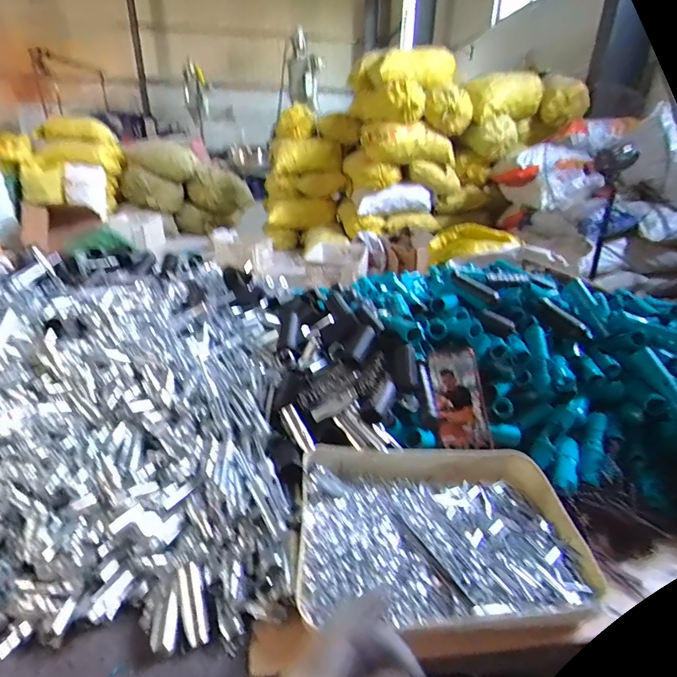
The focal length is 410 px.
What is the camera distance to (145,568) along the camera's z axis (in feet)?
1.52

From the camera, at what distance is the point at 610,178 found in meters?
1.77

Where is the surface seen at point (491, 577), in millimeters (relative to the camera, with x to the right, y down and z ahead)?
(165, 259, 449)

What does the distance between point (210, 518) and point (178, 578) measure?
6.6 centimetres

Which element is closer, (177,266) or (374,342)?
(374,342)

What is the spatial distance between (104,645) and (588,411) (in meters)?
0.70

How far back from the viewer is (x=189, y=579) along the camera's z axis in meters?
0.45

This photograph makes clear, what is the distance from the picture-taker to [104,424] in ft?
1.81

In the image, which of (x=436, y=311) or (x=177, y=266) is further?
(x=177, y=266)

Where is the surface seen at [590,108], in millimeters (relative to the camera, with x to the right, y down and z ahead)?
(1256, -1144, 2069)

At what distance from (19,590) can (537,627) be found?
21.22 inches

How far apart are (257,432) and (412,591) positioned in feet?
0.89

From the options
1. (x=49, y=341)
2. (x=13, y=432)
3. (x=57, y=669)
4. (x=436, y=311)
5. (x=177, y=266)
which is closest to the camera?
(x=57, y=669)

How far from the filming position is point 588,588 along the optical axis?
441 millimetres

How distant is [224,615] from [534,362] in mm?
530

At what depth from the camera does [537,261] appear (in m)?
1.53

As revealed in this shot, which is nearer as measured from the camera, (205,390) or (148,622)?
(148,622)

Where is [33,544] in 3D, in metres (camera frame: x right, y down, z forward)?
(-0.330, 0.223, 0.449)

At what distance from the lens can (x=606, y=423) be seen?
636 millimetres

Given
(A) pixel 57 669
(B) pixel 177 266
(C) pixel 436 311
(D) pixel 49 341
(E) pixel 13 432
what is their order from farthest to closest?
(B) pixel 177 266 > (C) pixel 436 311 > (D) pixel 49 341 > (E) pixel 13 432 > (A) pixel 57 669

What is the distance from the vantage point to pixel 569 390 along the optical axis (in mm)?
652

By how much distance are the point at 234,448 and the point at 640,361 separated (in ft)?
2.03

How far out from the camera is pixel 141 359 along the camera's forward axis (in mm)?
615
